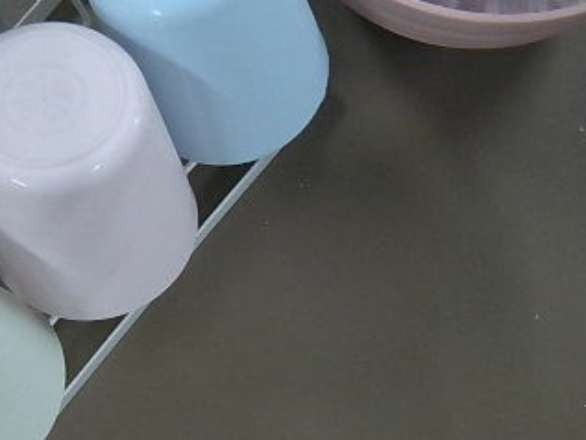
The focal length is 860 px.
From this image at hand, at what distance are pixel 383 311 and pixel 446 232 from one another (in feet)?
0.156

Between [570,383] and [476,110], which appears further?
[476,110]

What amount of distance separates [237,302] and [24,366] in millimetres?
132

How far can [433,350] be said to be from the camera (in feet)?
1.268

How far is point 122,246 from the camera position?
271 mm

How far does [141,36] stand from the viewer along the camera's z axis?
25.9cm

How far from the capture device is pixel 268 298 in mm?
393

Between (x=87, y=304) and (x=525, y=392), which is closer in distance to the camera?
(x=87, y=304)

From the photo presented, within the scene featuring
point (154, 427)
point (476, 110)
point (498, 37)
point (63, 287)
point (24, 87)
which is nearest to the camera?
point (24, 87)

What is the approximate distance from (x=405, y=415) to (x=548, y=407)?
64 mm

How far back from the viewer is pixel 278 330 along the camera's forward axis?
389mm

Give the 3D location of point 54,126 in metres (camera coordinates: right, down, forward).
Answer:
(-0.066, -0.026, 0.245)

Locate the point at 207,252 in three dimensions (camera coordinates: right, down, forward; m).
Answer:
(-0.039, 0.015, 0.398)

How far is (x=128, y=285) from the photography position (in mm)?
288

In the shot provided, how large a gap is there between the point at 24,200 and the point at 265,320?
0.168m

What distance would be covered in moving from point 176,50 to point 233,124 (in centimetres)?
4.2

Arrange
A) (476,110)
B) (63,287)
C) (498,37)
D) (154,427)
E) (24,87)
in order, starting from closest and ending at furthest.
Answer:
(24,87)
(63,287)
(498,37)
(154,427)
(476,110)

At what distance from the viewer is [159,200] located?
272 millimetres

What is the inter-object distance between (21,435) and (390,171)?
0.680 feet

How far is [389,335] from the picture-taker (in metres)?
0.388

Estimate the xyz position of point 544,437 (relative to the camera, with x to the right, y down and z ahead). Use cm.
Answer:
(11.3, 9.7, 37.7)

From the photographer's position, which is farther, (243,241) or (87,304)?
(243,241)

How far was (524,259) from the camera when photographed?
1.298 feet
